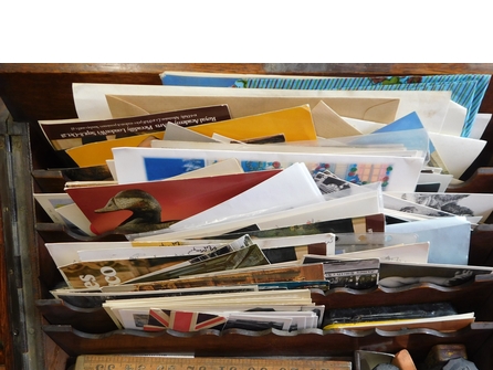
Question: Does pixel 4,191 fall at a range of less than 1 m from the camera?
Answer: yes

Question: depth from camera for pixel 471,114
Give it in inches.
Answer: 26.1 in

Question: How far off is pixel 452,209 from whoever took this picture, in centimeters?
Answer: 67.7 cm

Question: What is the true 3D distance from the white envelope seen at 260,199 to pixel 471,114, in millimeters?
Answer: 182 mm

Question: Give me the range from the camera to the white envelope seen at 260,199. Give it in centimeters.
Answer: 64.8 cm

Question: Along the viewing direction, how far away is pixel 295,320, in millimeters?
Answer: 696 mm

